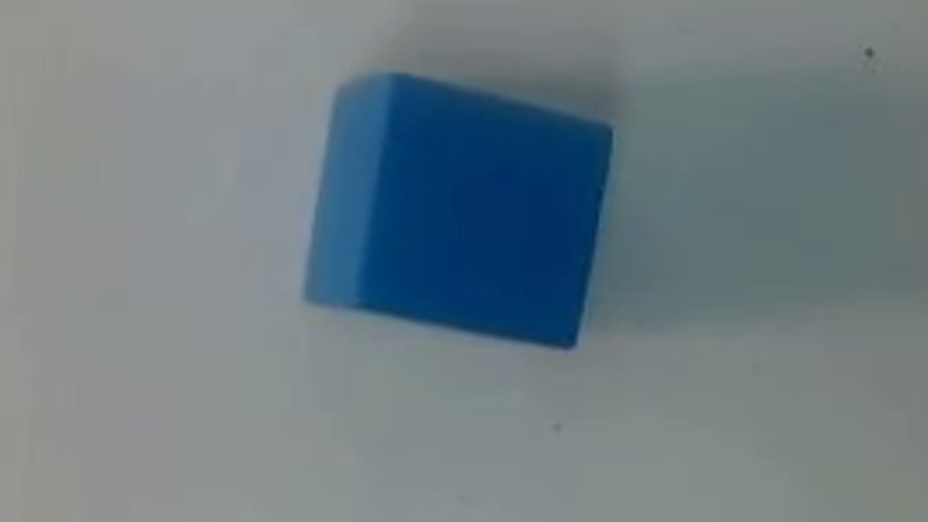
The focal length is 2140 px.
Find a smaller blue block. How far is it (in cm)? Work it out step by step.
Position in the image: (460, 211)
Endpoints: (320, 183), (600, 233)
Span in pixels = √((600 − 320)² + (233 − 183)²) = 284 px
Physical span ≈ 3.7 cm
Distance = focal length × physical span / span in pixels = 2140 × 3.7 / 284 = 27.9 cm
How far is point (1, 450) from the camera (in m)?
0.27
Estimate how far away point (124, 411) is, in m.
0.28
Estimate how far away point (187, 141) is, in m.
0.28
